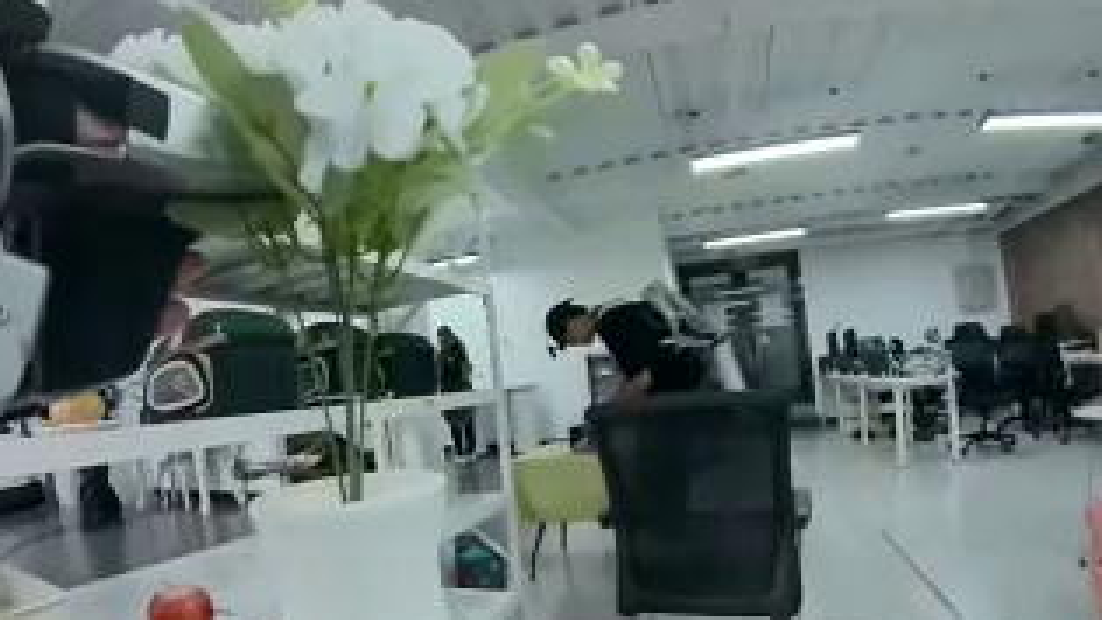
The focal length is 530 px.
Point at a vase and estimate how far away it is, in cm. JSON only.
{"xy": [355, 572], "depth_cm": 17.6}
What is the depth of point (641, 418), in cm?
123.5
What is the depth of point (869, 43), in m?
2.563
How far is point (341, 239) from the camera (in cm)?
18.6
